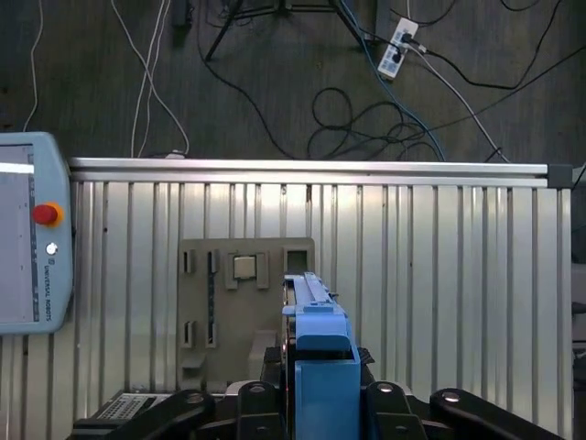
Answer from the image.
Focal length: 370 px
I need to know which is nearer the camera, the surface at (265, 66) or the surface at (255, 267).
the surface at (255, 267)
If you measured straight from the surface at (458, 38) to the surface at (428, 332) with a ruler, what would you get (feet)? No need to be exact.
around 4 feet
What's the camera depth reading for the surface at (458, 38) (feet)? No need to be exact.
around 5 feet
